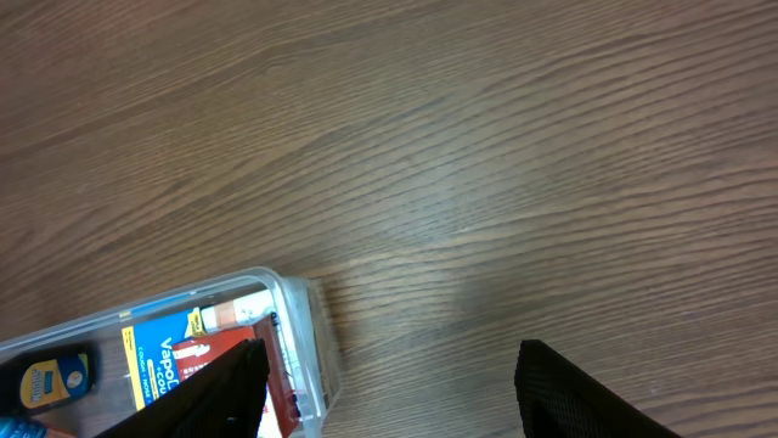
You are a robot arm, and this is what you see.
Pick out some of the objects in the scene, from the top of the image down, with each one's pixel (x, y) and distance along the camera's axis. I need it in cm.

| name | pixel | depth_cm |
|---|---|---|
| clear plastic bin | [308, 346] | 28.5 |
| blue and yellow box | [147, 346] | 34.2 |
| red box | [190, 355] | 29.2 |
| black bottle | [34, 382] | 33.1 |

